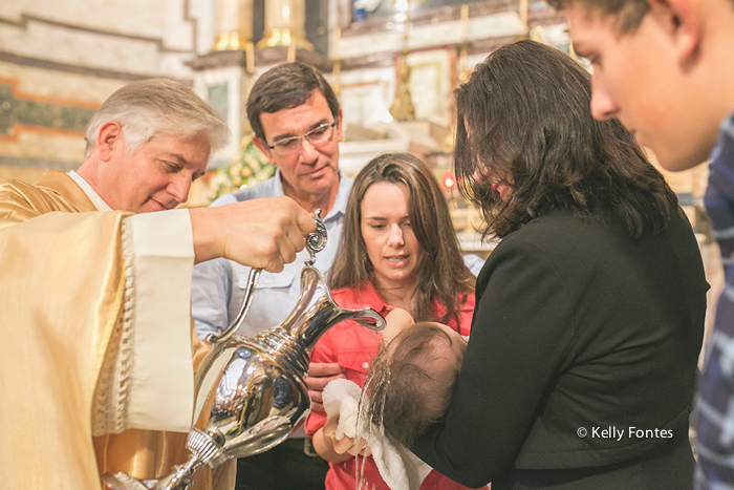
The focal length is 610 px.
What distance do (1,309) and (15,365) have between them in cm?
11

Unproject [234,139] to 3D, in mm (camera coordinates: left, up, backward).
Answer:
(1680, 1341, -7688)

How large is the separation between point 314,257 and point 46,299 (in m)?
0.48

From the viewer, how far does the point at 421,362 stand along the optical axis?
1.22m

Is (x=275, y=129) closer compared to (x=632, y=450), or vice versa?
(x=632, y=450)

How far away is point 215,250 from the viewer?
1.12 metres

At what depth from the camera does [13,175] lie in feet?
24.9

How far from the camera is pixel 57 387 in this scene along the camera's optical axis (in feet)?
3.50

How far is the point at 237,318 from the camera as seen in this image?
104 centimetres

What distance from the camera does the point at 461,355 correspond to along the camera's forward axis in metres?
1.25

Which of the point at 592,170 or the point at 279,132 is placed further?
the point at 279,132

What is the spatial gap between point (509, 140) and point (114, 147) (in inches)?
43.9

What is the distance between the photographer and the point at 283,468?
221cm

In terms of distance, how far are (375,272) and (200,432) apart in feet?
4.27

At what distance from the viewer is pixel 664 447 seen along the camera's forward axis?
115 centimetres

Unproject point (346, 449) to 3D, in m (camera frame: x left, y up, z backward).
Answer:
(0.05, -0.46, -1.37)

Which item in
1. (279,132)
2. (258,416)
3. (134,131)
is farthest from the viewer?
(279,132)

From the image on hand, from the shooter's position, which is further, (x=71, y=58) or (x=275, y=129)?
(x=71, y=58)

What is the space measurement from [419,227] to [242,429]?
1260 millimetres

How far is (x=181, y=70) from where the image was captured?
887 cm

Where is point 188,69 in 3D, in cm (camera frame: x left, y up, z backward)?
(262, 257, -891)

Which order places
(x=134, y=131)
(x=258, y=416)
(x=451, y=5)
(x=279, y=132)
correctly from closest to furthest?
(x=258, y=416)
(x=134, y=131)
(x=279, y=132)
(x=451, y=5)

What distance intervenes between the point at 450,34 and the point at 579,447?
720 cm
